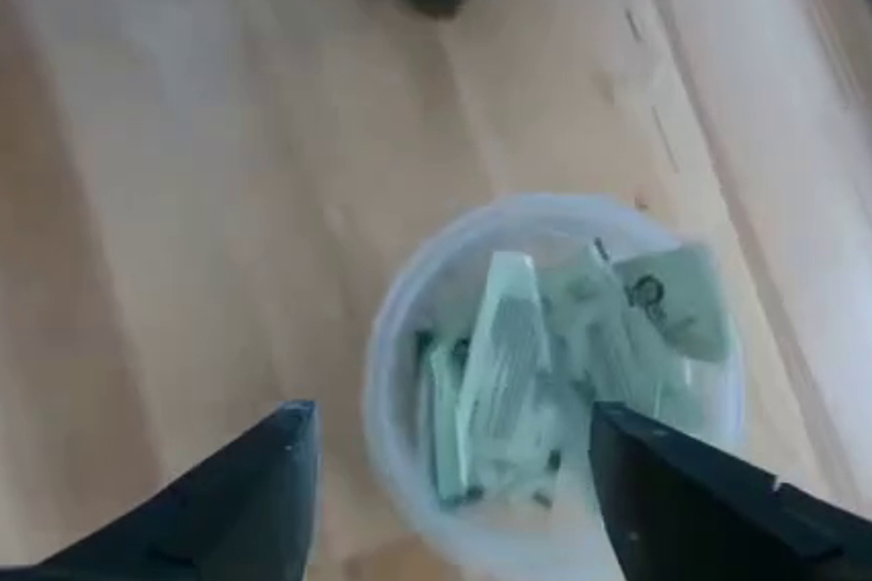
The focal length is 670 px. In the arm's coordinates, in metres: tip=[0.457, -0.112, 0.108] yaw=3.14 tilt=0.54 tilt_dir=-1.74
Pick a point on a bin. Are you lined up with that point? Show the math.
Bin: pixel (557, 387)
Where the gripper would land: (412, 426)
Offset right in the image ~ 0.039 m
Offset up in the image ~ 0.010 m
Image right, in the arm's axes = (cos(yaw), sin(yaw)) = (cos(3.14), sin(3.14)) = (-1.000, 0.002)
Image up, in the arm's axes = (-sin(yaw), cos(yaw)) = (-0.002, -1.000)
Move = offset right * image right + offset up * image up = 0.039 * (-1.000, 0.002) + 0.010 * (-0.002, -1.000) = (-0.039, -0.010) m
Goal = tip + move = (0.457, -0.112) + (-0.039, -0.010) = (0.418, -0.122) m
Distance to move = sqrt((-0.039)**2 + (-0.010)**2) = 0.040 m
Lined up (within 0.02 m)? 0.040 >= 0.02, so no
